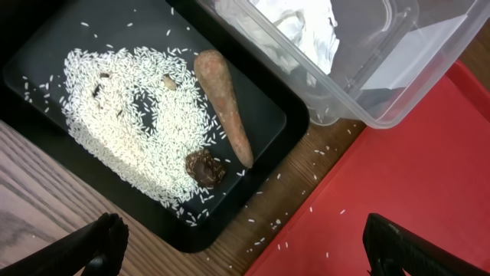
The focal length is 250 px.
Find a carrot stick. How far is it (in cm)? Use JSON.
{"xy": [226, 103], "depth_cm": 24.3}
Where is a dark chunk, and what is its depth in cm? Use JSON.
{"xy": [204, 166], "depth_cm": 24.6}
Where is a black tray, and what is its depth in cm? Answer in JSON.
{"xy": [46, 46], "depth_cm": 23.9}
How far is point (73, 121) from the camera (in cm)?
24.6
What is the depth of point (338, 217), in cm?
29.9
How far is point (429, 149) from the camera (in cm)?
31.1
